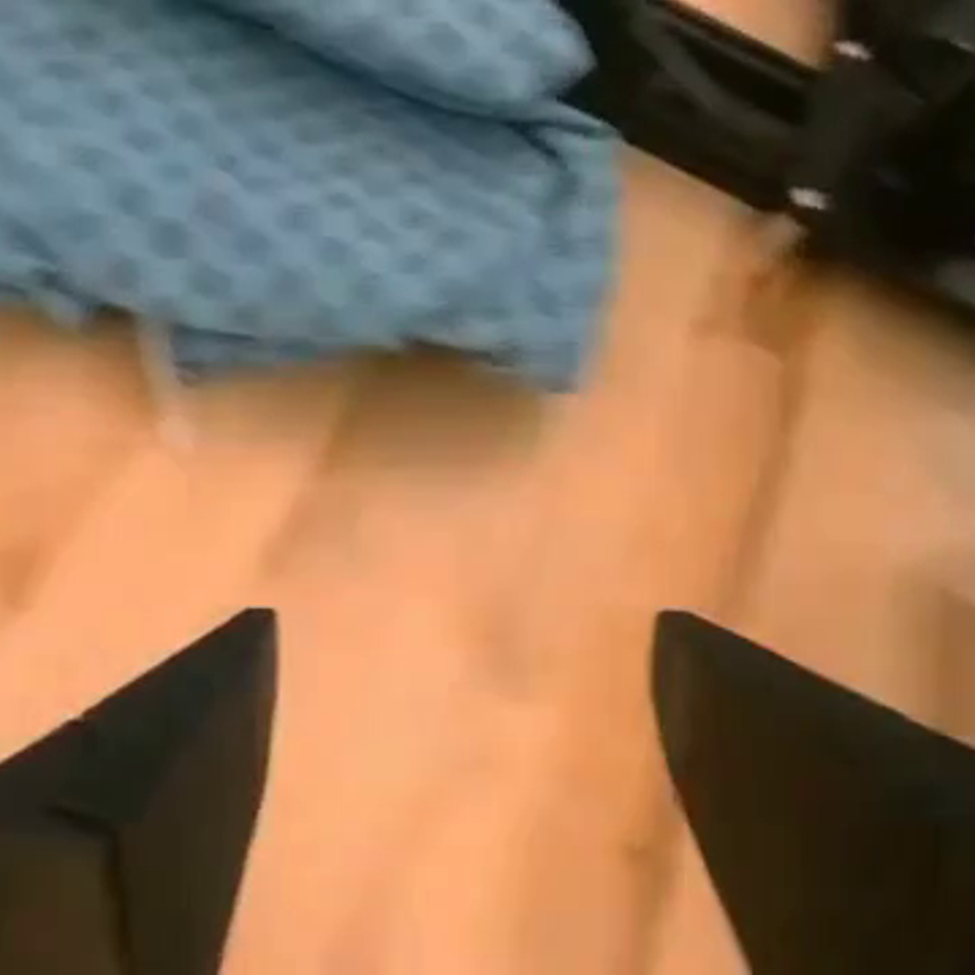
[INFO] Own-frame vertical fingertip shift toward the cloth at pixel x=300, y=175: up
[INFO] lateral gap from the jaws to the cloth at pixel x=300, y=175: left by 37 mm
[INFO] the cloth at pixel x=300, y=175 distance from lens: 242 mm
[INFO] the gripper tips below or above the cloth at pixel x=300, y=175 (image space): below
